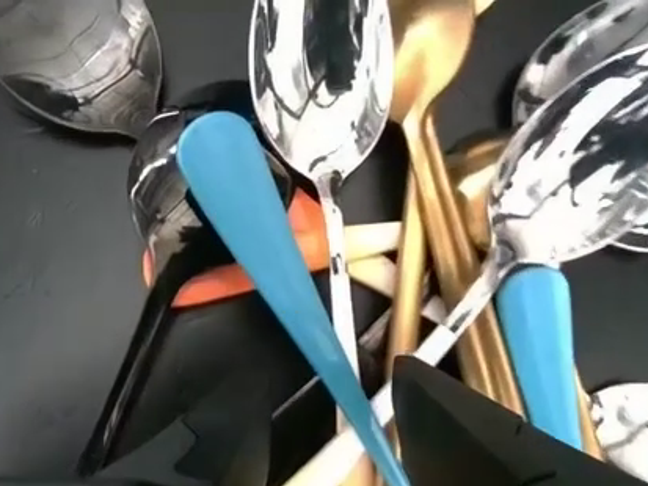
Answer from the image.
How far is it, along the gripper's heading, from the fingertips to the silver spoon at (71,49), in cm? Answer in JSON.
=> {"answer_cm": 2.7}
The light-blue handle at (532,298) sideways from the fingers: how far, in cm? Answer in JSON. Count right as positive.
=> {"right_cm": 4.4}
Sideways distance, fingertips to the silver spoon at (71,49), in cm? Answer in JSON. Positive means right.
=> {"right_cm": -5.8}
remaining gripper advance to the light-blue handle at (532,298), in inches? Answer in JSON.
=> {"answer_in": 0.2}
